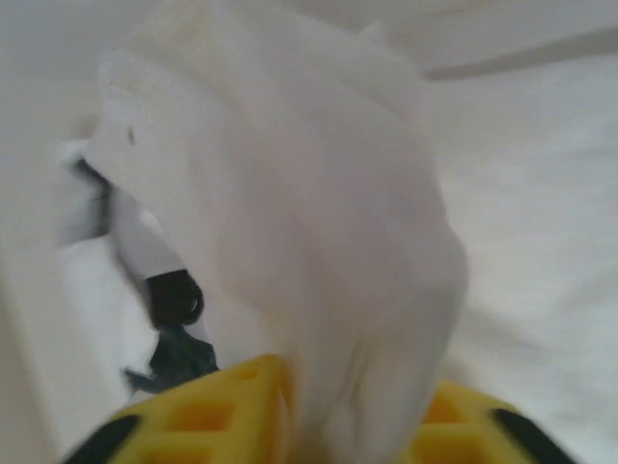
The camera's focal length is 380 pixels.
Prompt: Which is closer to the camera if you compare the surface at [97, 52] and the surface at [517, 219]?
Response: surface at [517, 219]

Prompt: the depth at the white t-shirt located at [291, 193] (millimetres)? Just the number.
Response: 146

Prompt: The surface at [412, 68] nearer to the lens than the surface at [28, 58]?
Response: Yes

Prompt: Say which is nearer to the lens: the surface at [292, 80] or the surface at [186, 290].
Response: surface at [292, 80]

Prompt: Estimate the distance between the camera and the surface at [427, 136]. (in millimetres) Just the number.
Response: 146

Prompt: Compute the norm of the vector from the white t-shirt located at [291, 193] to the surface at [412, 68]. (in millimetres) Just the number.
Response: 71

